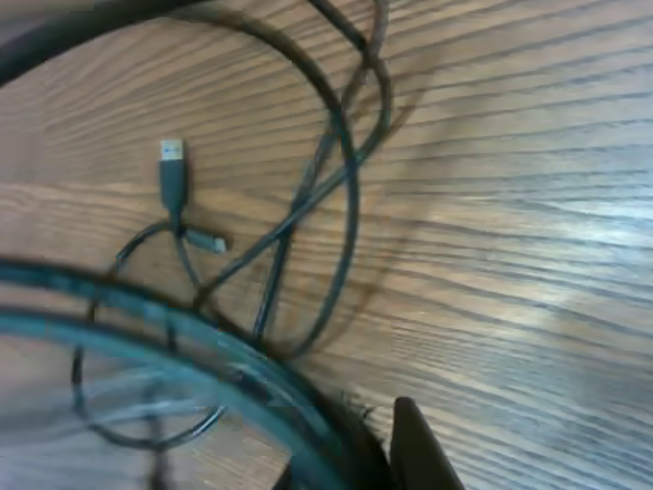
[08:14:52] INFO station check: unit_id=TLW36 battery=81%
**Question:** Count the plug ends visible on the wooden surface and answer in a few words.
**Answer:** Two plug ends

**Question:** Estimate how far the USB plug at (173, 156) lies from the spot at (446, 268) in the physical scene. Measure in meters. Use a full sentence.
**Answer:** The actual distance between the spot at (446, 268) and the USB plug at (173, 156) is close to 0.186 m.

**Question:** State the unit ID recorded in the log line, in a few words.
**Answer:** TLW36

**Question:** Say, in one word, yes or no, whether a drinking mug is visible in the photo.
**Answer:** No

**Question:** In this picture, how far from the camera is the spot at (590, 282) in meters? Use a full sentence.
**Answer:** In camera coordinates, the spot at (590, 282) has a depth of 0.165 m.

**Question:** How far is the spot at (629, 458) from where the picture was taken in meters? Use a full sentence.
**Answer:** The spot at (629, 458) appears at a camera distance of 0.157 m.

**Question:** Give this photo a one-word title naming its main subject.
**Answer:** Cables

